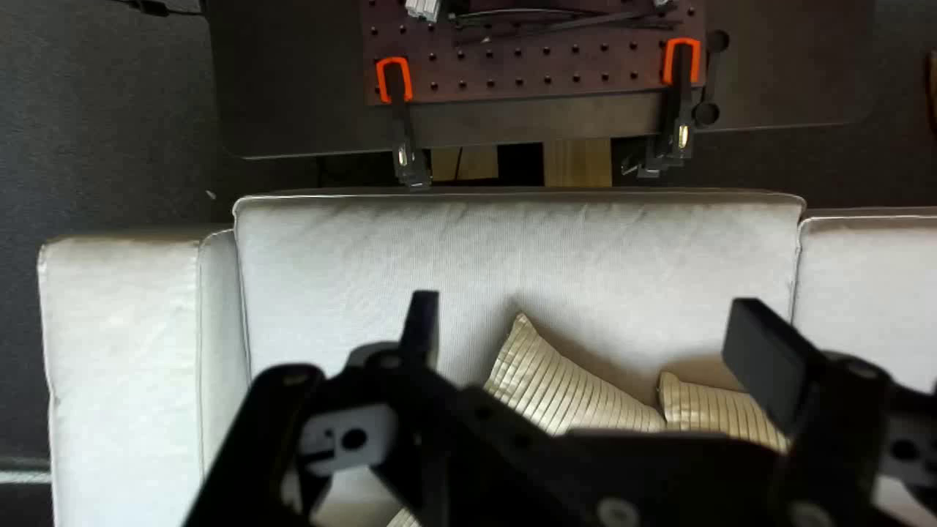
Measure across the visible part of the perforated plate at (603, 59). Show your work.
Real size ~ 43.2 cm
Edges: (364, 52), (662, 52)
Size in the image = 662 - 364 = 298 px
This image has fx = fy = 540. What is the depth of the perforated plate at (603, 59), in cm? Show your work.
Depth = focal length * real size / size in the image = 540 * 43.2 / 298 = 78.3 cm
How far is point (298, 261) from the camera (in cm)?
85.7
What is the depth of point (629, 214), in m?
0.851
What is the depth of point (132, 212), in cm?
169.6
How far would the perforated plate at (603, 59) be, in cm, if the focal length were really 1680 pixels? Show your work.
Depth = focal length * real size / size in the image = 1680 * 43.2 / 298 = 243.5 cm
